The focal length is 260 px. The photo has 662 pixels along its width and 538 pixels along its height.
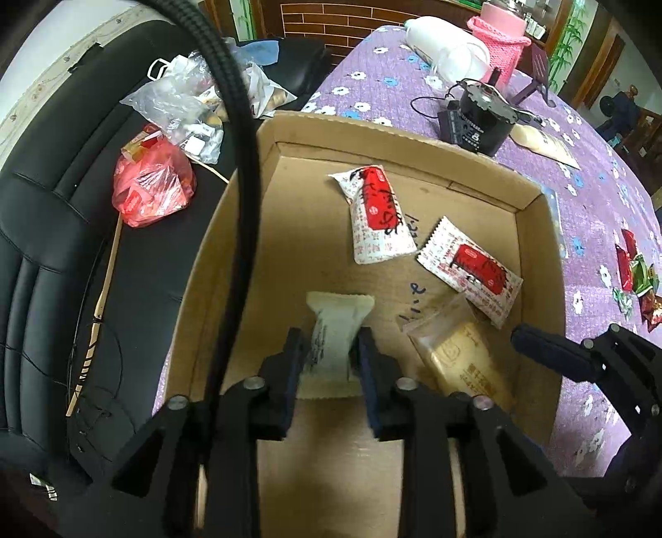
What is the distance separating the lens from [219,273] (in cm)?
12.2

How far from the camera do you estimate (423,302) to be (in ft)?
0.441

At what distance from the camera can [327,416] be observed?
0.117 metres

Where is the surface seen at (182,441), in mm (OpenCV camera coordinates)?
(-39, 45, 49)

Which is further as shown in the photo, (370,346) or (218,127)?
(218,127)

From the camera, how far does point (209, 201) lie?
0.548 metres

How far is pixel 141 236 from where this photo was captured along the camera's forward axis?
521 mm

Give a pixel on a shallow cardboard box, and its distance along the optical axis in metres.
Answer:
(397, 137), 0.132 metres

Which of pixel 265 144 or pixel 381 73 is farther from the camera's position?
pixel 381 73

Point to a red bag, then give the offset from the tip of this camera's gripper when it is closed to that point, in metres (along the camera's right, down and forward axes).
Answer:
[157,190], offset (-0.397, -0.226, 0.343)

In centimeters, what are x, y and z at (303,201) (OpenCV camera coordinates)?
(-1.6, -4.5, 15.5)

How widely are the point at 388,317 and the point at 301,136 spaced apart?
123 mm

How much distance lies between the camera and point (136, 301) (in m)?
0.476

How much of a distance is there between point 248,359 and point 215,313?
0.030 meters

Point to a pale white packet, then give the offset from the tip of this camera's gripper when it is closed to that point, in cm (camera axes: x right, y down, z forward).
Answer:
(335, 331), offset (0.4, -0.8, -1.8)

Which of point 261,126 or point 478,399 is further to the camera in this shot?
point 261,126

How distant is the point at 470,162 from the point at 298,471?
20.9cm

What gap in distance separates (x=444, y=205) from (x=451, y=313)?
0.076 metres

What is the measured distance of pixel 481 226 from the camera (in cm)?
15.4

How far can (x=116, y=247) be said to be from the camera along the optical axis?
20.28 inches
